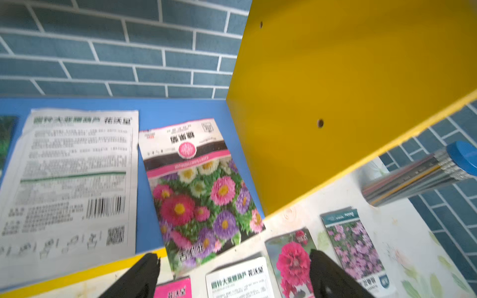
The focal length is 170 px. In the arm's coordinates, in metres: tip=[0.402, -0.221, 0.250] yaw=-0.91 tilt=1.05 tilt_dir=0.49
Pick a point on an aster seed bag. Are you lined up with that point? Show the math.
Aster seed bag: at (204, 191)
Going straight down, the gripper lands at: (206, 261)
Offset right in the image: about -0.010 m
Offset up in the image: about 0.071 m
Image right, in the arm's axes = (cos(yaw), sin(yaw)) = (cos(-0.91), sin(-0.91)) = (0.614, -0.790)
Image up, in the arm's axes = (-sin(yaw), cos(yaw)) = (0.790, 0.614)
Move = offset right * image right + offset up * image up = -0.010 * (0.614, -0.790) + 0.071 * (0.790, 0.614) = (0.050, 0.051) m
Goal = tip + move = (0.402, -0.221) + (0.050, 0.051) = (0.452, -0.170) m
Distance to move = sqrt(0.050^2 + 0.051^2) = 0.071 m
Lined up (within 0.02 m)? 0.071 >= 0.02, so no
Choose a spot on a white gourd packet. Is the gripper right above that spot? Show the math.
White gourd packet: at (72, 175)
Going straight down, the gripper lands at: (206, 261)
Offset right in the image: about -0.149 m
Offset up in the image: about 0.073 m
Image right, in the arm's axes = (cos(yaw), sin(yaw)) = (cos(-0.91), sin(-0.91)) = (0.614, -0.790)
Image up, in the arm's axes = (-sin(yaw), cos(yaw)) = (0.790, 0.614)
Move = offset right * image right + offset up * image up = -0.149 * (0.614, -0.790) + 0.073 * (0.790, 0.614) = (-0.034, 0.163) m
Goal = tip + move = (0.402, -0.221) + (-0.034, 0.163) = (0.368, -0.058) m
Distance to move = sqrt((-0.034)^2 + 0.163^2) = 0.167 m
Lined up (within 0.02 m)? 0.167 >= 0.02, so no
